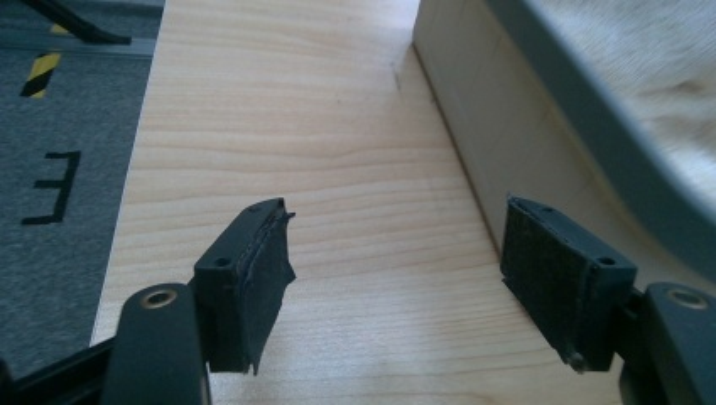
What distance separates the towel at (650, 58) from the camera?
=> 0.146 meters
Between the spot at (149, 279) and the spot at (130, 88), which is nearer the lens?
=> the spot at (149, 279)
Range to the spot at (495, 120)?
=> 0.172 meters
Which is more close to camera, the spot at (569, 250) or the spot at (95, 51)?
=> the spot at (569, 250)
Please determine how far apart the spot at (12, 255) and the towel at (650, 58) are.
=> 1.066 meters
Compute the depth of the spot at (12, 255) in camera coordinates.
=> 0.770 meters
